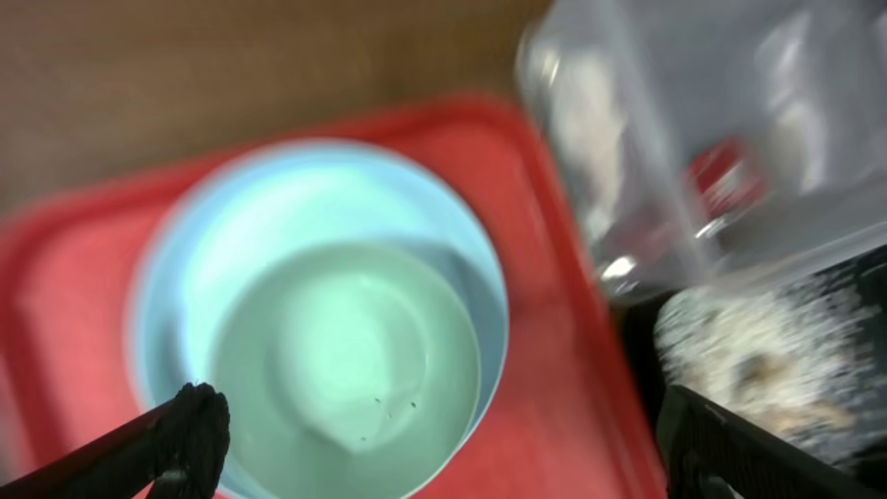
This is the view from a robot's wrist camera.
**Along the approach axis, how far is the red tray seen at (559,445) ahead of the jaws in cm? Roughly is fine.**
12

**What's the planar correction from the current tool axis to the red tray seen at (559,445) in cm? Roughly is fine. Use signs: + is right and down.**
[7, 15]

